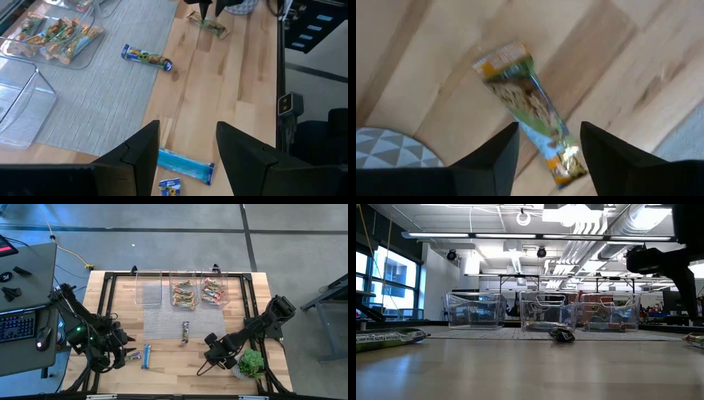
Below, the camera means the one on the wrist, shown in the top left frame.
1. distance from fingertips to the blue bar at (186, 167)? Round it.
10in
